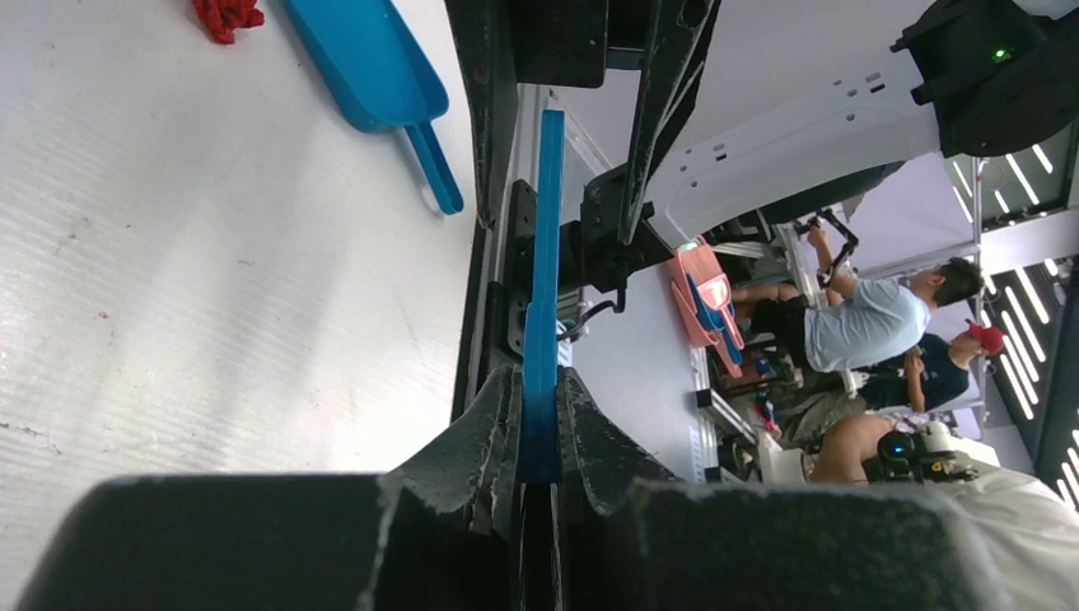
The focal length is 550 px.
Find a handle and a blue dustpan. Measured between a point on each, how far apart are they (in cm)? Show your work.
Handle: at (421, 133), depth ≈ 41.4 cm
Blue dustpan: at (383, 83), depth ≈ 41.5 cm
Gap across the image ≈ 4.9 cm
Depth gap = 41.5 − 41.4 = 0.1 cm
Distance = √(gap across the image² + depth gap²) = √(4.9² + 0.1²) = 4.9 cm
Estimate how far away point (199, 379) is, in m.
0.25
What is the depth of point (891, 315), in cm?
228.4
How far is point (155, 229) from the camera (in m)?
0.25
